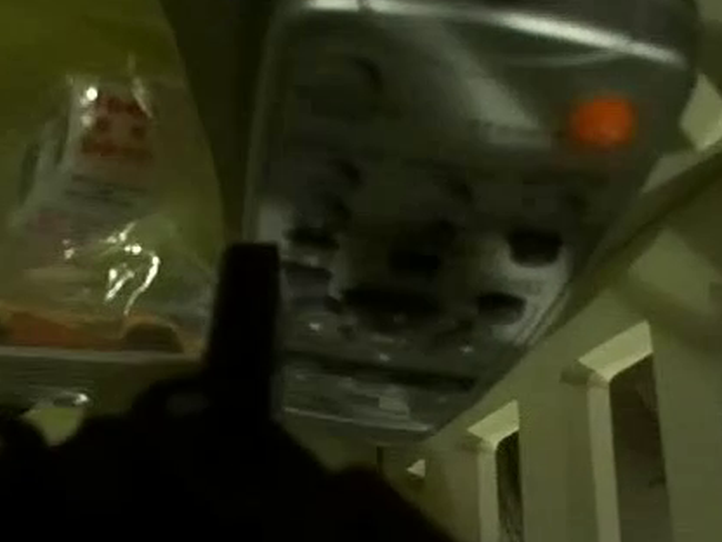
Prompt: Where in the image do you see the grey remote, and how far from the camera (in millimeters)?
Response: x=446, y=162, 151 mm

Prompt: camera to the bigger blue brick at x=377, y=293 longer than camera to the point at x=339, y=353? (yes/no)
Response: I can't find the bigger blue brick in this picture.

